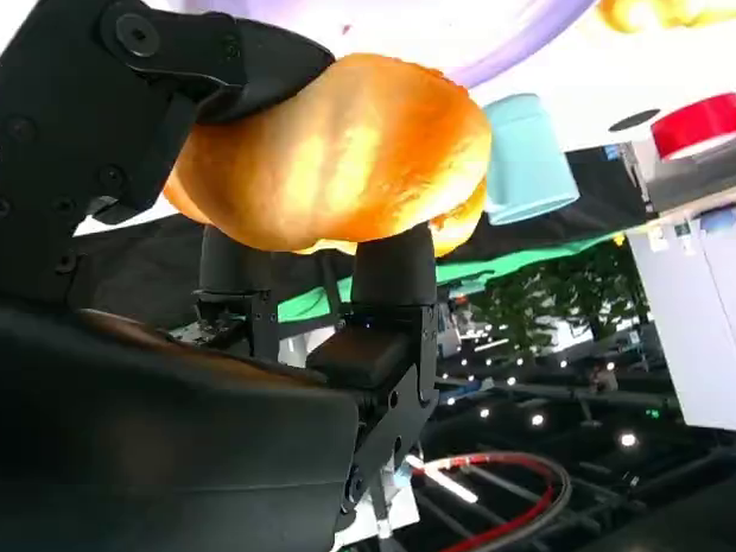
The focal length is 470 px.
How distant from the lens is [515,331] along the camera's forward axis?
4382 mm

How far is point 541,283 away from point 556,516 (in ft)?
6.680

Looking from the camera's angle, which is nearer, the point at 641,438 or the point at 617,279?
the point at 617,279

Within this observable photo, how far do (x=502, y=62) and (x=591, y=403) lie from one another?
19.860ft

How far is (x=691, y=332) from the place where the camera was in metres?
2.226

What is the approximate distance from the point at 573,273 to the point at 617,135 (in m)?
3.699

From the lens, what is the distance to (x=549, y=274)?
411.7cm

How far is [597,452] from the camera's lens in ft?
17.415

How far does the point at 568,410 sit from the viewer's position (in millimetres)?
5695

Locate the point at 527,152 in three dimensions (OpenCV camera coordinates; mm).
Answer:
(130, -101, 381)

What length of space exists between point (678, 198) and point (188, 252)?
1.872m

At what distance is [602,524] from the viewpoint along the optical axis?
374.3 cm

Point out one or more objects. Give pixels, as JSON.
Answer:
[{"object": "held bread", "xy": [327, 157]}]

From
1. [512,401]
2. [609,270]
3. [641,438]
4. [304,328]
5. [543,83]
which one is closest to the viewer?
[543,83]

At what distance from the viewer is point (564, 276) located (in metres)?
4.050

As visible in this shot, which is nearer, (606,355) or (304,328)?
(304,328)

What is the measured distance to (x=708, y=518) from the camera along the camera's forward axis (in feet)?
10.170

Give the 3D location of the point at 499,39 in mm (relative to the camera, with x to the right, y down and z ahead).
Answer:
(75, -136, 266)
